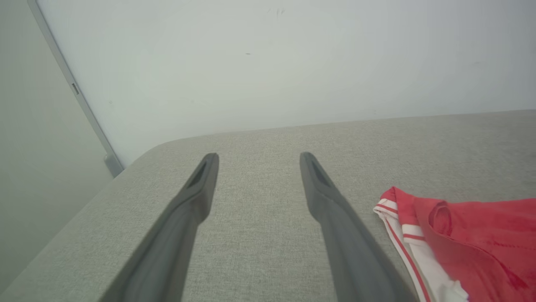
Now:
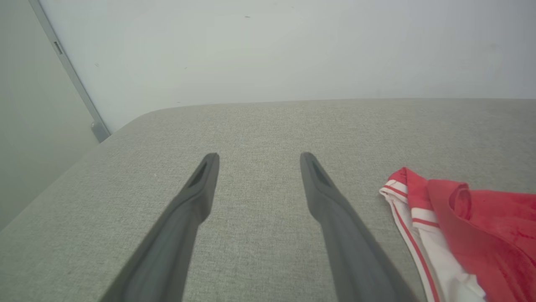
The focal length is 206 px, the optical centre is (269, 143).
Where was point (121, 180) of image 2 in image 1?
[141, 210]
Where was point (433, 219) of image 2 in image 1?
[420, 233]
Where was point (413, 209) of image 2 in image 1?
[403, 225]
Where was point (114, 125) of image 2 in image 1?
[127, 158]
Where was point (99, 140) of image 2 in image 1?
[113, 174]
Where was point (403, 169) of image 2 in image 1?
[393, 188]
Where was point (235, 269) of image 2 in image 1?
[248, 287]
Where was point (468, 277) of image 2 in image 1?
[453, 283]
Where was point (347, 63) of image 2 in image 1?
[341, 88]
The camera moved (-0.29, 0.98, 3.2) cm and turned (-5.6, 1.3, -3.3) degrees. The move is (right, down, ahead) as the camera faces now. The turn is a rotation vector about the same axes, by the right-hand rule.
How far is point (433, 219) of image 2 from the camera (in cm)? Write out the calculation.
Same point in image 1: (420, 233)
Lens distortion: small
Without the rotation = (420, 233) rotated by (5.6, -1.3, 3.3) degrees = (403, 217)
Parallax in x = 403 - 433 = -30 px
Pixels from centre = 403 - 269 = 134 px
Depth = (focal length * move right - pixels from centre * move ahead) / parallax = (206 * (-0.29) - 134 * 3.2) / (-30) = (-59.74 - 428.8) / (-30) = -488.54 / (-30) = 16.3 cm
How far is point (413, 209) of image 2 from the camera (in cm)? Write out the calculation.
Same point in image 1: (403, 225)
Lens distortion: small
Without the rotation = (403, 225) rotated by (5.6, -1.3, 3.3) degrees = (388, 209)
Parallax in x = 388 - 413 = -25 px
Pixels from centre = 388 - 269 = 119 px
Depth = (focal length * move right - pixels from centre * move ahead) / parallax = (206 * (-0.29) - 119 * 3.2) / (-25) = (-59.74 - 380.8) / (-25) = -440.54 / (-25) = 17.6 cm
